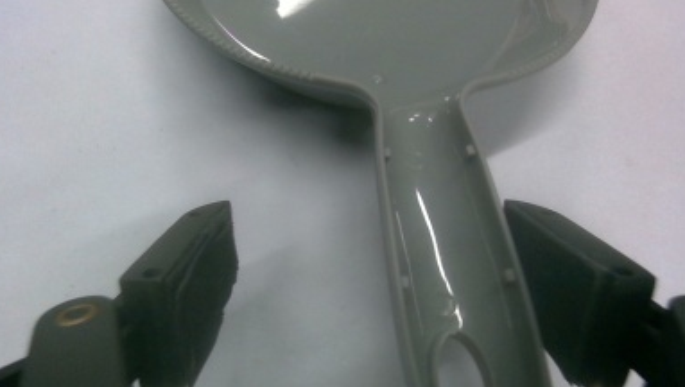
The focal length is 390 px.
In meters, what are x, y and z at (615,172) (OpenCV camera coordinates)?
(0.101, -0.008, 0.147)

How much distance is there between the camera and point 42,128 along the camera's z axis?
13.6 centimetres

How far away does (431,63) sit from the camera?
0.156 meters

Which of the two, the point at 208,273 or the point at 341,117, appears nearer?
the point at 208,273

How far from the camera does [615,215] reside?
0.140m

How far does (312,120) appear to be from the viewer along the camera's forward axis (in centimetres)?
14.5

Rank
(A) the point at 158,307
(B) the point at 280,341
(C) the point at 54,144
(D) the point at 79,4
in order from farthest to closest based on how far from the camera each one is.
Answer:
(D) the point at 79,4, (C) the point at 54,144, (B) the point at 280,341, (A) the point at 158,307

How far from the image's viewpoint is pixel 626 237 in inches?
5.36

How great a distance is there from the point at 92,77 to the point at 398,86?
0.118m

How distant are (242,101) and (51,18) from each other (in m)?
0.094

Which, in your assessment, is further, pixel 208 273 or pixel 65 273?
pixel 65 273

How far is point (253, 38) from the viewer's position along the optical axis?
0.157m

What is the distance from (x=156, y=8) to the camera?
0.539 ft

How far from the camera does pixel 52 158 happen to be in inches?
5.15

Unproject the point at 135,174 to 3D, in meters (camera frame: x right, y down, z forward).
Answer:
(-0.071, -0.006, 0.131)

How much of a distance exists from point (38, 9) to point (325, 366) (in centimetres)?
18.5

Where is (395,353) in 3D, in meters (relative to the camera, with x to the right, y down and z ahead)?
(0.015, 0.047, 0.113)

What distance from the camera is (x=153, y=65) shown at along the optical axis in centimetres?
15.2

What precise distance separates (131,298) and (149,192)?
7.5 centimetres

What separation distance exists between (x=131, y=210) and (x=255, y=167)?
0.141 feet

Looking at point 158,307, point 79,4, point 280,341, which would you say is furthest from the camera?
point 79,4

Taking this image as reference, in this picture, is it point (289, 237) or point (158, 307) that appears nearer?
point (158, 307)

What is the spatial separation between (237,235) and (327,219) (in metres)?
0.030
